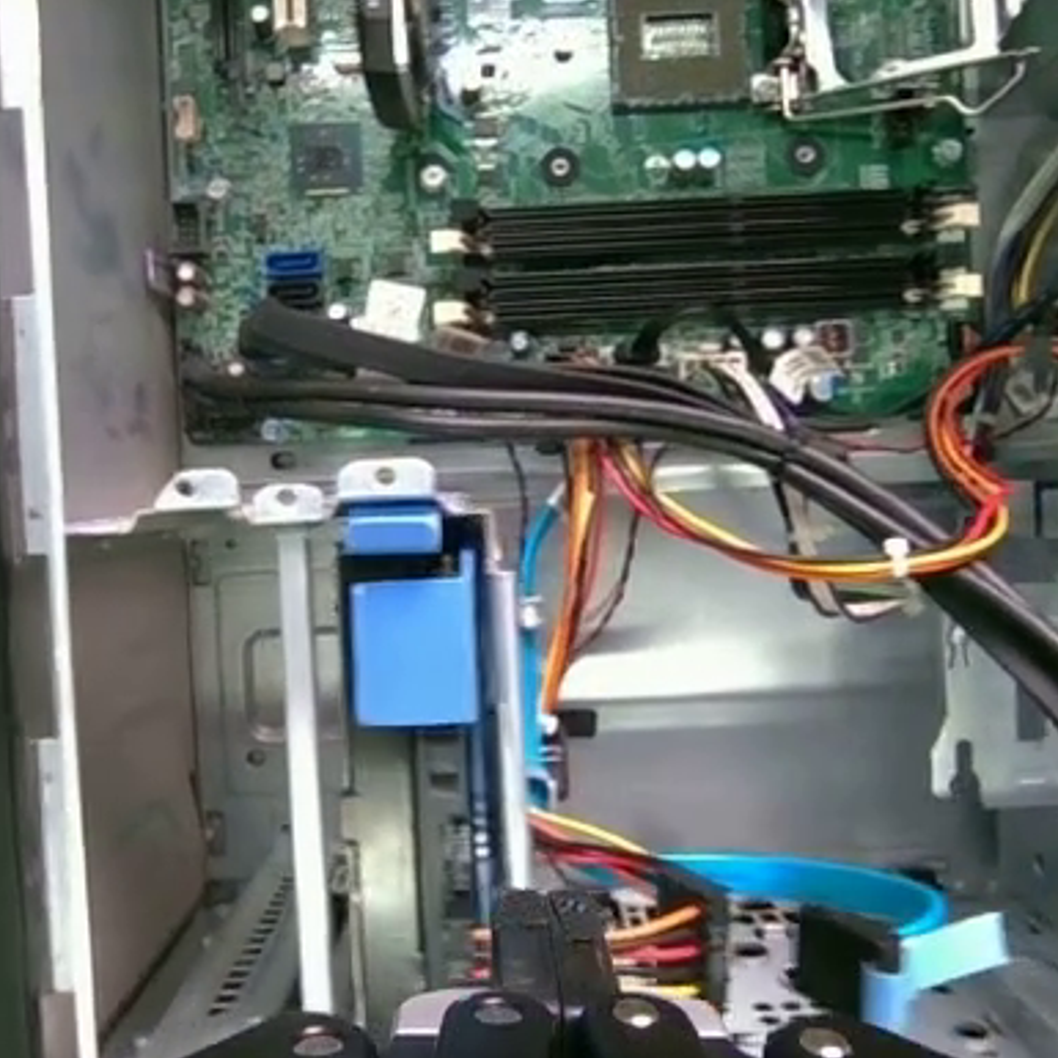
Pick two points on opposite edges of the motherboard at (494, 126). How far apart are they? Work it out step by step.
Physical size ≈ 24.4 cm
Edges: (171, 126), (968, 126)
Size in the image = 968 - 171 = 797 px
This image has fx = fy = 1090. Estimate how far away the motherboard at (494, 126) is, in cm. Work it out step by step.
Distance = focal length * physical size / size in the image = 1090 * 24.4 / 797 = 33.4 cm
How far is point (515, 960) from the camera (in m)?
0.136
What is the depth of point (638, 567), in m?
0.354
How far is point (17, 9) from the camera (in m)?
0.185
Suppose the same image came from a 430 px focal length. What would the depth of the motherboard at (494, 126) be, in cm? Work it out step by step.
Distance = focal length * physical size / size in the image = 430 * 24.4 / 797 = 13.2 cm
